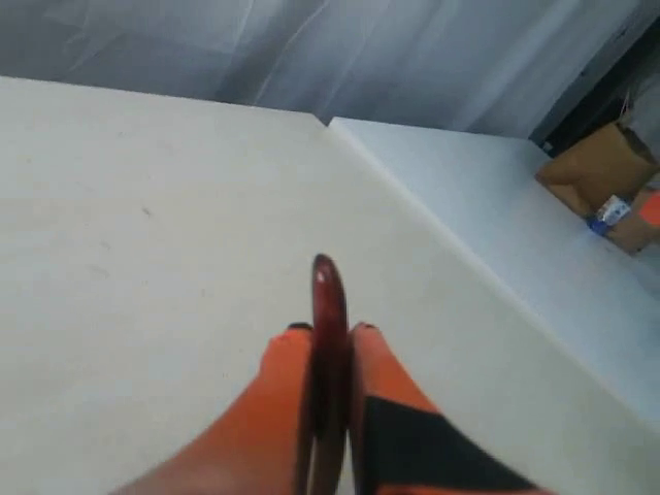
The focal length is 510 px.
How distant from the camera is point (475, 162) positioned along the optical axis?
1.156m

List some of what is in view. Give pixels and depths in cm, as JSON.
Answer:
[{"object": "cardboard box", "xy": [603, 186], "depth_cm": 130.2}]

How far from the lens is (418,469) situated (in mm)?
64

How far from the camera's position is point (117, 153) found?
17.71 inches

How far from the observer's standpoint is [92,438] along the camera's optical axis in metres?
0.256

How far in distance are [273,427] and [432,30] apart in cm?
108.7

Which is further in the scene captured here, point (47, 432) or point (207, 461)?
point (47, 432)

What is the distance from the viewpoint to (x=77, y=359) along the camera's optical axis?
284mm

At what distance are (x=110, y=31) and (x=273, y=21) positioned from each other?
243mm

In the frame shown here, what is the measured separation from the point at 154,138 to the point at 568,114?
10.458 ft

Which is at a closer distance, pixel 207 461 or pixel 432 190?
pixel 207 461

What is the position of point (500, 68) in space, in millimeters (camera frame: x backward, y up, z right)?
(-1376, 420, 464)

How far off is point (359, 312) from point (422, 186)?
38.8 centimetres

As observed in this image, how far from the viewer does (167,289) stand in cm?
36.0

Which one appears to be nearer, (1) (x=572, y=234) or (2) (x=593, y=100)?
(1) (x=572, y=234)

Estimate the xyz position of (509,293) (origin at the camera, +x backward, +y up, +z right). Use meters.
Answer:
(-0.685, -0.092, 0.244)

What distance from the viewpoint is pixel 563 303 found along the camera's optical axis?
2.487ft

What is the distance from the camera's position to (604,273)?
3.385 ft
